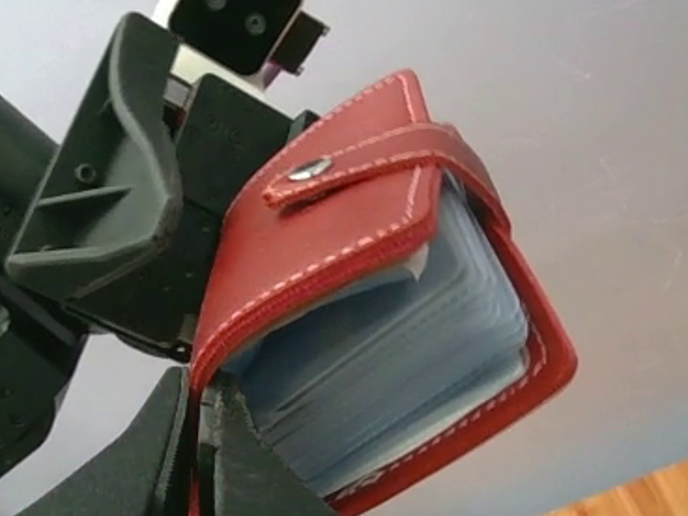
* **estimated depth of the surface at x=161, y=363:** 0.695 metres
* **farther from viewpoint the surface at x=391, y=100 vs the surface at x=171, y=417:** The surface at x=391, y=100
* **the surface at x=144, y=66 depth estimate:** 0.254 metres
